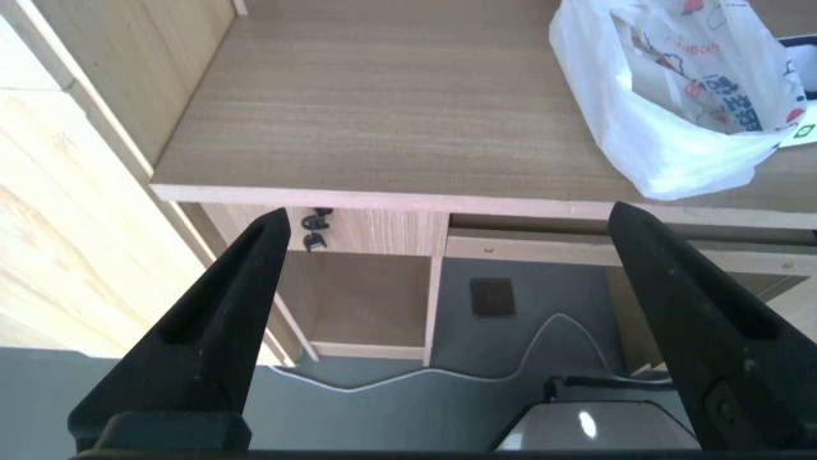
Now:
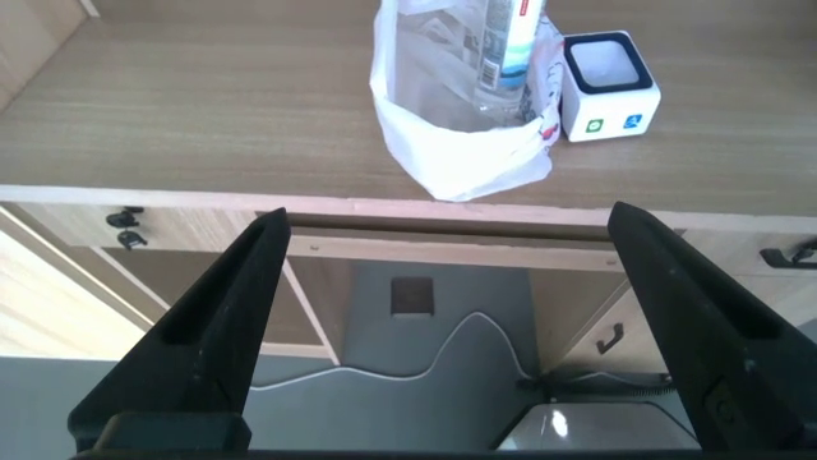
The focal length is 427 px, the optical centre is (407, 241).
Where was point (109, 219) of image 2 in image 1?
[304, 221]
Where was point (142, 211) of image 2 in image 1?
[330, 212]
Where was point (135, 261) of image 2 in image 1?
hidden
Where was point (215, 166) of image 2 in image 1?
[421, 168]
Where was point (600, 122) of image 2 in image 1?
[811, 127]
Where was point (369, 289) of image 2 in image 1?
[449, 290]
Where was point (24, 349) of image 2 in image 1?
[120, 351]
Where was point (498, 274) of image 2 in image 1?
[575, 275]
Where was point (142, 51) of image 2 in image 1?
[302, 50]
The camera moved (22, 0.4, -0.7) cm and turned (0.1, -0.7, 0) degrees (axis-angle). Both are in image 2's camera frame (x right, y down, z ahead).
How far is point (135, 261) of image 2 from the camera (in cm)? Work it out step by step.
In image 1: hidden, so can't triangulate
Depth ~ 66.3 cm
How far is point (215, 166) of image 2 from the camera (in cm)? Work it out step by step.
In image 1: (421, 168)
Lens distortion: small
With the camera's turn undone = (421, 168) rotated by (-0.1, 0.7, 0) degrees = (426, 169)
Shift in x = 426 - 215 = 211 px
Pixels from centre = 426 - 407 = 19 px
Depth = (focal length * move right - pixels from centre * move ahead) / shift = (427 * 22 - 19 * (-0.7)) / 211 = (9394 - (-13.3)) / 211 = 9407.3 / 211 = 44.6 cm
